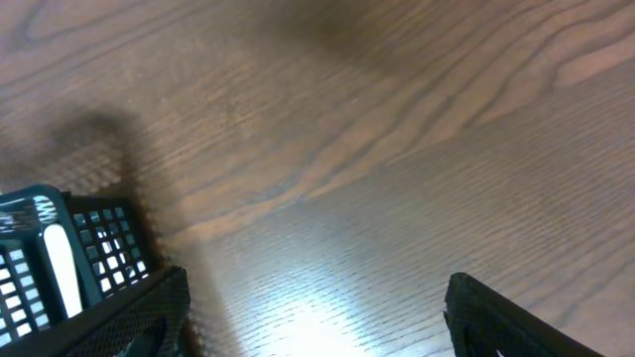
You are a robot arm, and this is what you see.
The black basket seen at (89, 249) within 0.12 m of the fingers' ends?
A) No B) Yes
A) No
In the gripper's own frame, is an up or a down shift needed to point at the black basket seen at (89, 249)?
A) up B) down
B) down
